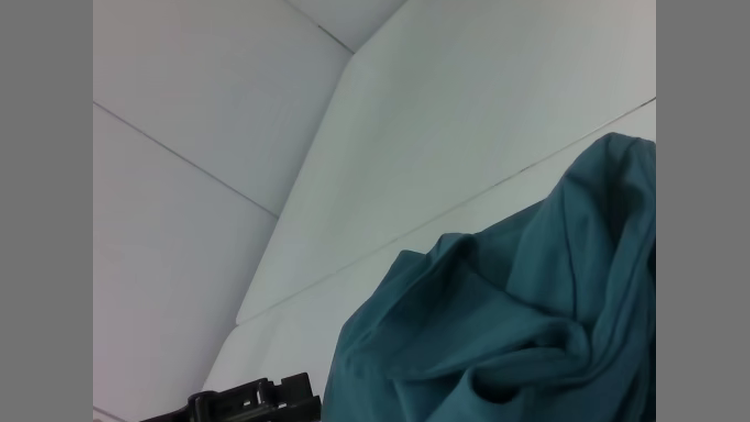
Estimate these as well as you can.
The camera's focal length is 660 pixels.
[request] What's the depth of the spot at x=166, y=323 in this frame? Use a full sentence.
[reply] The spot at x=166, y=323 appears at a camera distance of 94.5 centimetres.
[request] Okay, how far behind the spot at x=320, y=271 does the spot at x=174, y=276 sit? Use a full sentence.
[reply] Relative to the camera, the spot at x=174, y=276 is deeper than the spot at x=320, y=271 by 20.1 centimetres.
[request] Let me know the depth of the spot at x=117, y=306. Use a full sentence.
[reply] The distance between the camera and the spot at x=117, y=306 comes out to 91.6 centimetres.
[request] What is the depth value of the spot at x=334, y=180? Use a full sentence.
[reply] The photo places the spot at x=334, y=180 at a depth of 93.2 centimetres.
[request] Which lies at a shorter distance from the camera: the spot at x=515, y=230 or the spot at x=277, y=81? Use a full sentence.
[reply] Comparing the spot at x=515, y=230 and the spot at x=277, y=81, the smaller distance from the camera belongs to the spot at x=515, y=230.
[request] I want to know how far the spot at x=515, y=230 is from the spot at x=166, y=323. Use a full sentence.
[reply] The actual distance between the spot at x=515, y=230 and the spot at x=166, y=323 is close to 63.7 centimetres.
